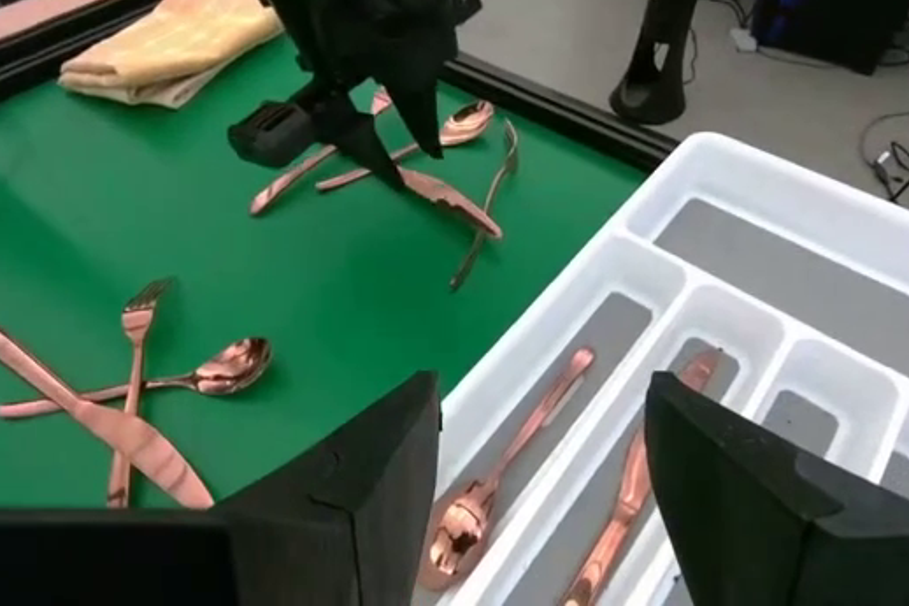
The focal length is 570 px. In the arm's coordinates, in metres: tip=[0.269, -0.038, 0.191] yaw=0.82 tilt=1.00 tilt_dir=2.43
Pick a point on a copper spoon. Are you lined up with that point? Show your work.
Copper spoon: at (460, 512)
Spot straight below the gripper: (534, 581)
Offset right in the picture ≈ -0.036 m
Offset up in the picture ≈ 0.030 m
Picture right, in the arm's axes = (cos(yaw), sin(yaw)) = (cos(0.82), sin(0.82)) = (0.682, 0.731)
Picture up, in the arm's axes = (-sin(yaw), cos(yaw)) = (-0.731, 0.682)
Move = offset right · picture right + offset up · picture up = -0.036 · (0.682, 0.731) + 0.030 · (-0.731, 0.682) = (-0.046, -0.006) m
New position = tip + move = (0.269, -0.038) + (-0.046, -0.006) = (0.223, -0.044) m
Length of the move = √((-0.046)² + (-0.006)²) = 0.046 m
Lined up (within 0.02 m)? 0.046 ≥ 0.02, so no
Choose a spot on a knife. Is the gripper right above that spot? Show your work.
Knife: at (132, 438)
Spot straight below the gripper: (534, 581)
Offset right in the picture ≈ -0.223 m
Offset up in the picture ≈ 0.072 m
Picture right, in the arm's axes = (cos(yaw), sin(yaw)) = (cos(0.82), sin(0.82)) = (0.682, 0.731)
Picture up, in the arm's axes = (-sin(yaw), cos(yaw)) = (-0.731, 0.682)
Move = offset right · picture right + offset up · picture up = -0.223 · (0.682, 0.731) + 0.072 · (-0.731, 0.682) = (-0.205, -0.114) m
New position = tip + move = (0.269, -0.038) + (-0.205, -0.114) = (0.064, -0.152) m
Length of the move = √((-0.205)² + (-0.114)²) = 0.235 m
Lined up (within 0.02 m)? 0.235 ≥ 0.02, so no
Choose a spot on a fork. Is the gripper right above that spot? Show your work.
Fork: at (137, 317)
Spot straight below the gripper: (534, 581)
Offset right in the picture ≈ -0.239 m
Offset up in the picture ≈ 0.145 m
Picture right, in the arm's axes = (cos(yaw), sin(yaw)) = (cos(0.82), sin(0.82)) = (0.682, 0.731)
Picture up, in the arm's axes = (-sin(yaw), cos(yaw)) = (-0.731, 0.682)
Move = offset right · picture right + offset up · picture up = -0.239 · (0.682, 0.731) + 0.145 · (-0.731, 0.682) = (-0.269, -0.076) m
New position = tip + move = (0.269, -0.038) + (-0.269, -0.076) = (0.000, -0.114) m
Length of the move = √((-0.269)² + (-0.076)²) = 0.280 m
Lined up (within 0.02 m)? 0.280 ≥ 0.02, so no
